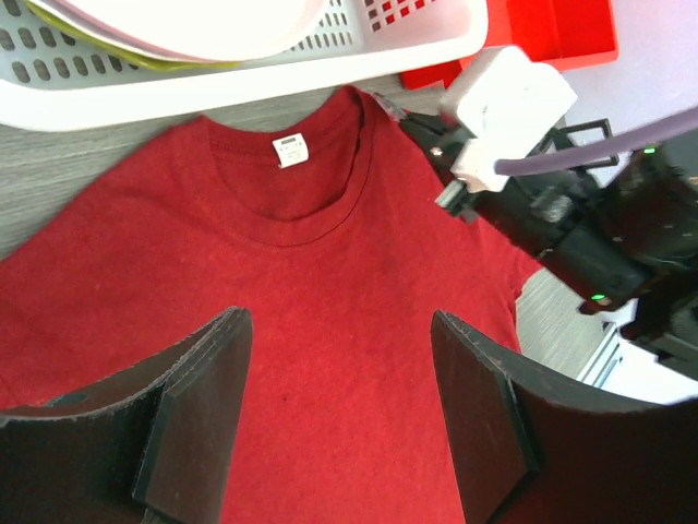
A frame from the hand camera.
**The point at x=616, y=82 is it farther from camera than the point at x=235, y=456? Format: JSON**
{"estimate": true}

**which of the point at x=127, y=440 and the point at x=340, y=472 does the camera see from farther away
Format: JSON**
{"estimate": "point at x=340, y=472"}

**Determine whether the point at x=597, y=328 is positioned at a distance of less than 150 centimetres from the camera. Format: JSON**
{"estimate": true}

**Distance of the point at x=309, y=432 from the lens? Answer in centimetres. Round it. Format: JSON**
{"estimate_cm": 33}

